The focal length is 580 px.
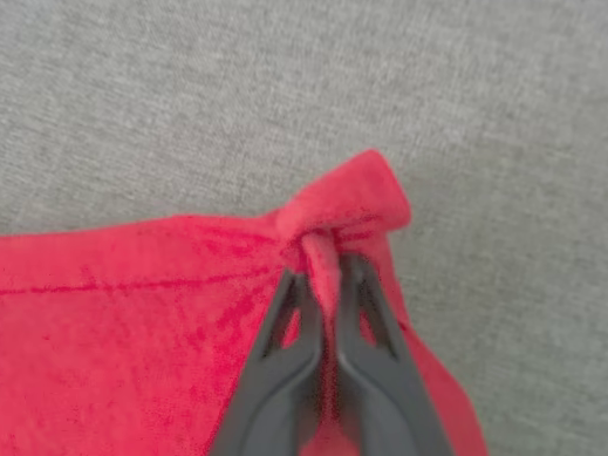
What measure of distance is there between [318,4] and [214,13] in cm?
2.9

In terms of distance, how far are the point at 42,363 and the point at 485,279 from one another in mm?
107

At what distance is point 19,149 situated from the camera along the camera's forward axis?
0.161m

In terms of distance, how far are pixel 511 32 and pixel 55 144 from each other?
5.07 inches

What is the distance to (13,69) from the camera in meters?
0.165

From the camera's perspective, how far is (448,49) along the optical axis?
6.07 inches

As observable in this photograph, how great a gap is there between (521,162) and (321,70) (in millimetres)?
59

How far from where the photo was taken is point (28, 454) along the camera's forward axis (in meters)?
0.126

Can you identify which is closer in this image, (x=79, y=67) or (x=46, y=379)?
(x=46, y=379)

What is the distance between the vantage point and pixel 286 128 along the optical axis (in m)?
0.154

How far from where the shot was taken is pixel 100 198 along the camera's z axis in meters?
0.155

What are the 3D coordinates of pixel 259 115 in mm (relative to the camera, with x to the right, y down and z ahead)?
(-12, -31, 155)

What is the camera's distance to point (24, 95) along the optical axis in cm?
16.4

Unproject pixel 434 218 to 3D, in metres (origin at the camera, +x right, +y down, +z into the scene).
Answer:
(0.033, -0.003, 0.146)

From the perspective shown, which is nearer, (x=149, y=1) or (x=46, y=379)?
(x=46, y=379)

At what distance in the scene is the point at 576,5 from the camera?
6.04 inches

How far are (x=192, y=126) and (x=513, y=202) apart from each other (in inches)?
3.45

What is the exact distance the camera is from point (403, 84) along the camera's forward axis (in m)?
0.153

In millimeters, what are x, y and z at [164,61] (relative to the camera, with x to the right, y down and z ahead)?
(-39, -47, 161)

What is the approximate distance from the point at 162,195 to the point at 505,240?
0.090 meters
